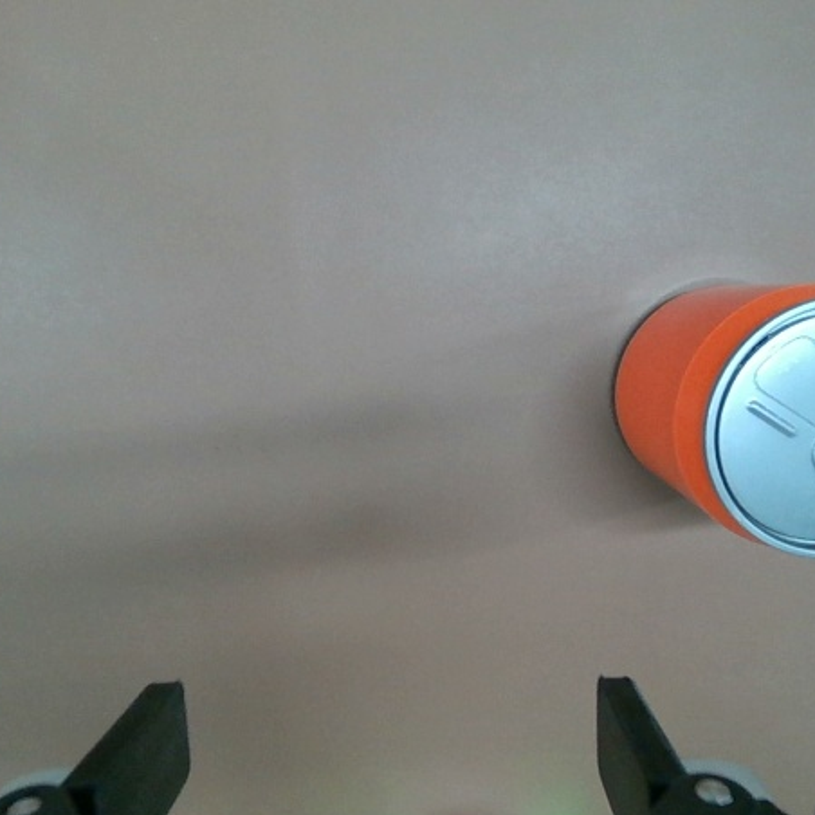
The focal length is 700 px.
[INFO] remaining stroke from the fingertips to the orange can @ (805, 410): 262 millimeters
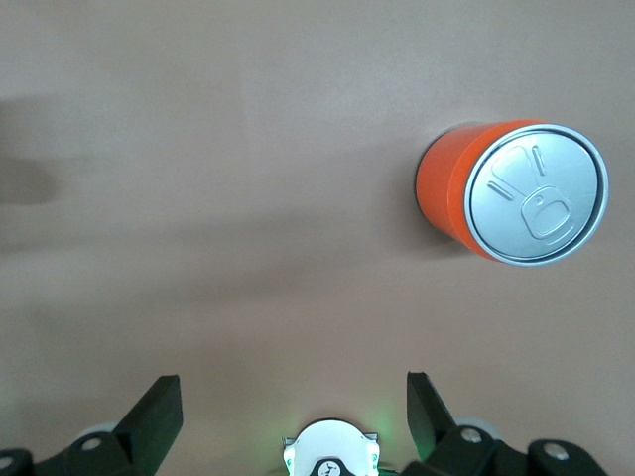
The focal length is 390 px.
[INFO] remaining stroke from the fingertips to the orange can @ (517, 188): 277 millimeters
